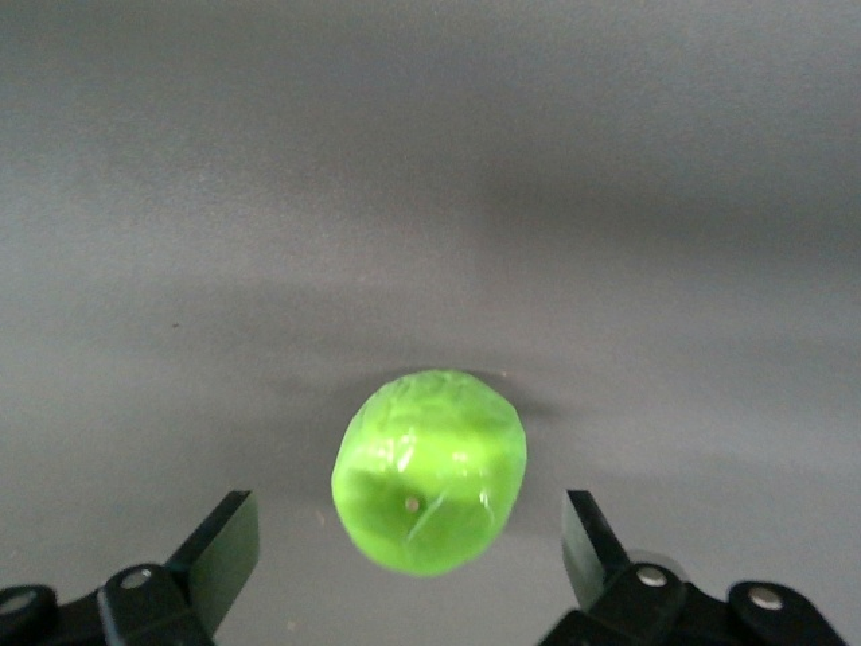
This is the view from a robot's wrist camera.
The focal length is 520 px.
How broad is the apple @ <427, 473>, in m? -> To grasp the apple @ <427, 473>, the gripper must open about 0.066 metres.
